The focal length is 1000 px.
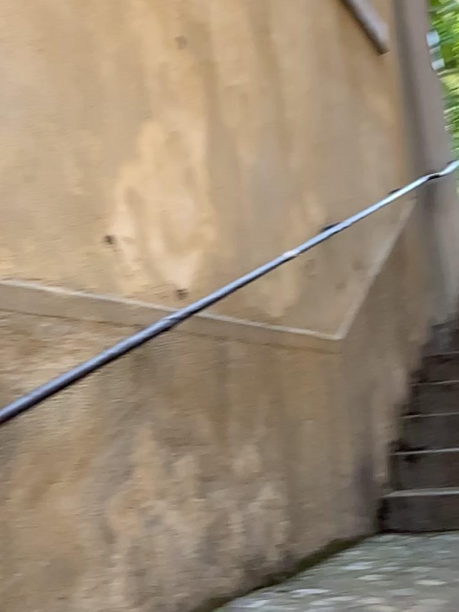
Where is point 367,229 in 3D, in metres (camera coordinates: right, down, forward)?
(0.62, -0.35, 4.54)

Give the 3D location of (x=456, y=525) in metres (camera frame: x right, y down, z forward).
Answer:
(0.84, 0.82, 3.78)

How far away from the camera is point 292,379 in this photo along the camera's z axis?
3.36m

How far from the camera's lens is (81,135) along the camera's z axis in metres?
2.28

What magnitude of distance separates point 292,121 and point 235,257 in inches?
38.2

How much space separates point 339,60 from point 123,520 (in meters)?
3.10

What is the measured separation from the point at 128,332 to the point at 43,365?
1.17ft

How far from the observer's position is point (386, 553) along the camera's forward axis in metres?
3.11

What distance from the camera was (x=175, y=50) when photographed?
9.42 ft

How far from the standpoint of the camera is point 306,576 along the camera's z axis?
2841 millimetres

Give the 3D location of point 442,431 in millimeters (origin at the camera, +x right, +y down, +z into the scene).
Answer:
(947, 557, 4516)

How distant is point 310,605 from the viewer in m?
2.39

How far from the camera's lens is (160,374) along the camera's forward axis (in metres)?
2.44

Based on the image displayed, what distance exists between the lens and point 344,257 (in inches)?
163

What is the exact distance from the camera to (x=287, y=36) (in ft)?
13.0
